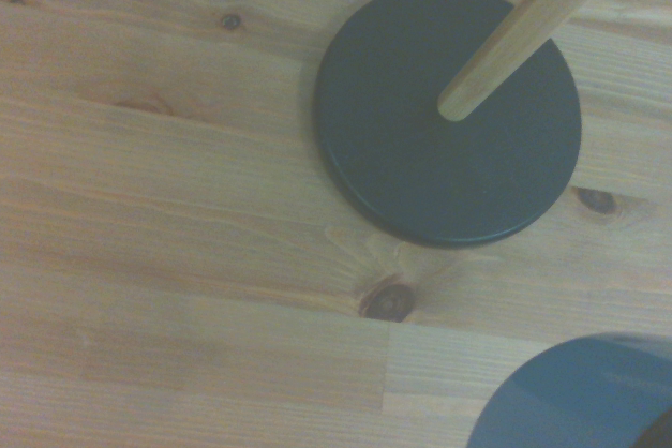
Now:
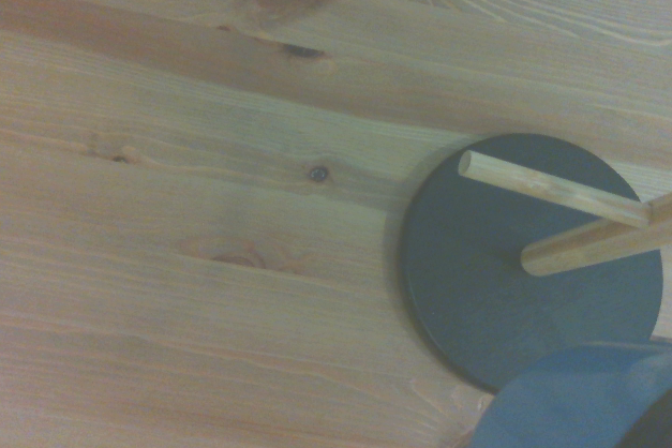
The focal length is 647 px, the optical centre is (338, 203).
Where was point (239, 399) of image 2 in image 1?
[144, 243]
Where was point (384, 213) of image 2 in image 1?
[299, 64]
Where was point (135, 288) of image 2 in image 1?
[31, 132]
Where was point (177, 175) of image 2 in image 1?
[76, 18]
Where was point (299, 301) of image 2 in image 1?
[209, 149]
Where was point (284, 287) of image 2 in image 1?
[193, 135]
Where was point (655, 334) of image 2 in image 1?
[576, 185]
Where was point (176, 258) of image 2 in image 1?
[75, 103]
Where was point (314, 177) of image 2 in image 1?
[225, 25]
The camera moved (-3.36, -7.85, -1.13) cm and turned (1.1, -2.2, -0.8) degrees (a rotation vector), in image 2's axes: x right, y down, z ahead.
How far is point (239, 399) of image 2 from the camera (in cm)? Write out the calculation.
In image 1: (144, 243)
Lens distortion: small
Without the rotation = (144, 243) rotated by (-1.1, 2.2, 0.8) degrees = (170, 252)
Parallax in y = 252 − 399 = -147 px
Pixels from centre = 252 − 203 = 49 px
Depth = (focal length × move down − pixels from centre × move ahead) ÷ parallax = (647 × (-7.85) − 49 × (-1.13)) ÷ (-147) = (-5078.95 − (-55.37)) ÷ (-147) = -5023.58 ÷ (-147) = 34.2 cm
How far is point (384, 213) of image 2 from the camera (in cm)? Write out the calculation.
In image 1: (299, 64)
Lens distortion: small
Without the rotation = (299, 64) rotated by (-1.1, 2.2, 0.8) degrees = (326, 77)
Parallax in y = 77 − 213 = -136 px
Pixels from centre = 77 − 203 = -126 px
Depth = (focal length × move down − pixels from centre × move ahead) ÷ parallax = (647 × (-7.85) − (-126) × (-1.13)) ÷ (-136) = (-5078.95 − 142.38) ÷ (-136) = -5221.33 ÷ (-136) = 38.4 cm
